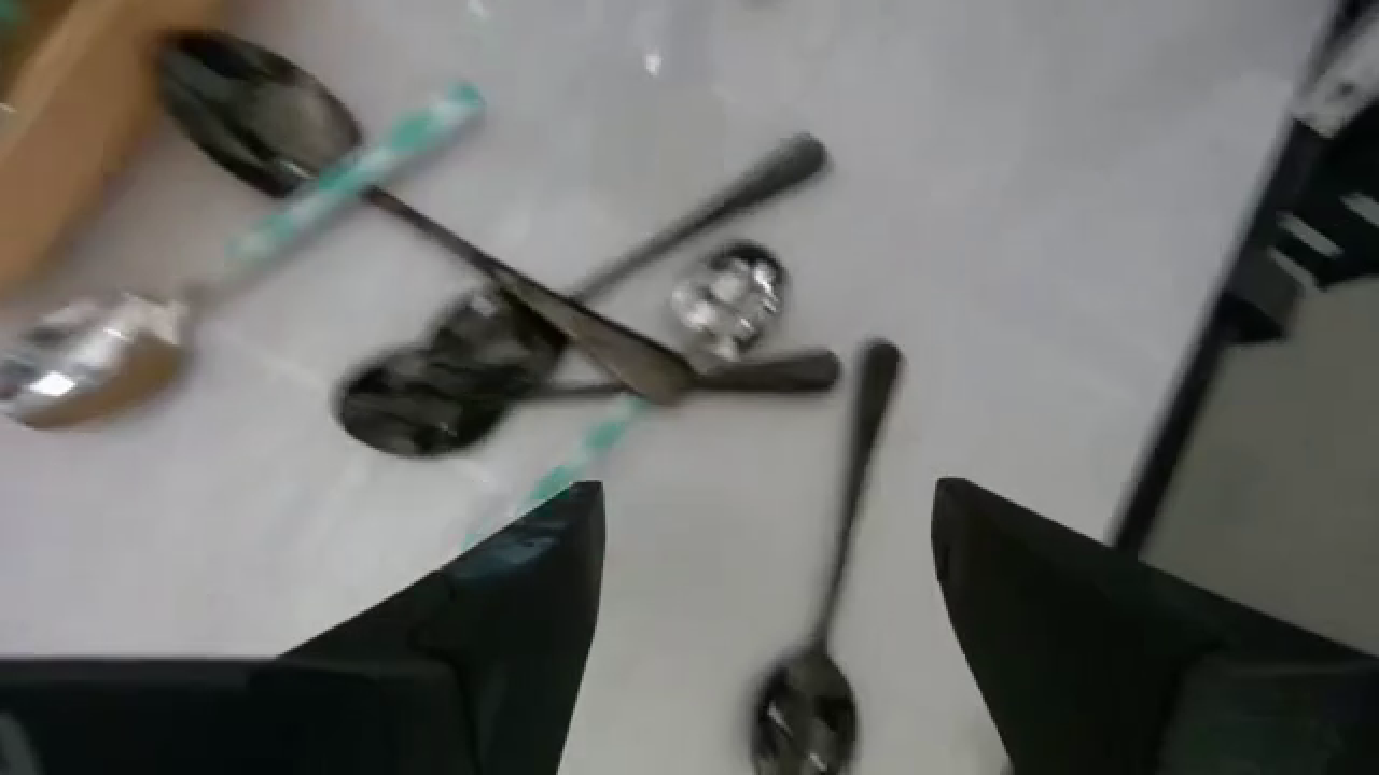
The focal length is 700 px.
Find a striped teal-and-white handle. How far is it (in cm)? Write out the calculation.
Location: (434, 125)
Edges: (226, 265), (477, 93)
Apparent size = sqrt((477 - 226)^2 + (265 - 93)^2) = 304 px
Physical size ≈ 10.5 cm
Distance = focal length * physical size / apparent size = 700 * 10.5 / 304 = 24.2 cm
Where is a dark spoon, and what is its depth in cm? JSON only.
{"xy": [806, 707], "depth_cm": 24.2}
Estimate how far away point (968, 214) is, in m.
0.285
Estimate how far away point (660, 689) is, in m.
0.246
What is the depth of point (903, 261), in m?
0.278
